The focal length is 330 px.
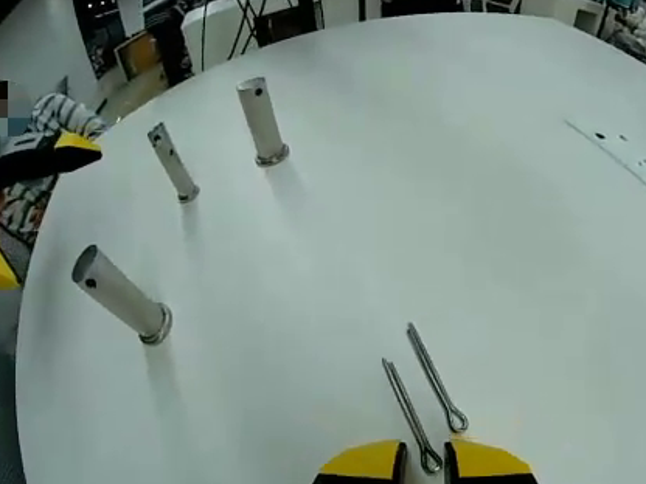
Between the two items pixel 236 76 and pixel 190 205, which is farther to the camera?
pixel 236 76

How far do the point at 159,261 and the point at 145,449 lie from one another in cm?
12.0

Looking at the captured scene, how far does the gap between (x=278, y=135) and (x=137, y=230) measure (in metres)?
0.133

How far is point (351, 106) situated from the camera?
28.5 centimetres

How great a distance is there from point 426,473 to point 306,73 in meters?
0.402

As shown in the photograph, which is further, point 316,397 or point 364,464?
point 316,397

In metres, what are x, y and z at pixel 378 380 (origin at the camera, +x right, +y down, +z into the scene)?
(0.022, 0.059, 0.130)

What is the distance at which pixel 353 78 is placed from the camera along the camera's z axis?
331 mm

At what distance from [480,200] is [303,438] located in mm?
165

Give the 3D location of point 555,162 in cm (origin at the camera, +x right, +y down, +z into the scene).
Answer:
(16.9, -6.9, 20.0)

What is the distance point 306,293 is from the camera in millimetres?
166

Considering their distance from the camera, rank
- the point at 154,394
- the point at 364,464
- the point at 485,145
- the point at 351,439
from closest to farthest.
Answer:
the point at 364,464 < the point at 351,439 < the point at 154,394 < the point at 485,145

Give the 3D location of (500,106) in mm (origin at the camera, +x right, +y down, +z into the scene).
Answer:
(155, -136, 259)

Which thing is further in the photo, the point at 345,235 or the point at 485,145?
the point at 485,145

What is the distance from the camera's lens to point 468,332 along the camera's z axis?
13.4cm

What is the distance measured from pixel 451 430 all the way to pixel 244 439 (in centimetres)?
9.1

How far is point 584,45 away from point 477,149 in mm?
597

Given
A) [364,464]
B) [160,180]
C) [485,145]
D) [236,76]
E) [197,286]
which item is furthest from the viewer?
[236,76]

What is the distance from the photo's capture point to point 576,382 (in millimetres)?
105

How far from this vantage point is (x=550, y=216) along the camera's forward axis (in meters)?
0.168

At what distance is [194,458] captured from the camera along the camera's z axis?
12.3 centimetres

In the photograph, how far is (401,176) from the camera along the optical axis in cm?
20.9

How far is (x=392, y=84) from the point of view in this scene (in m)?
0.307
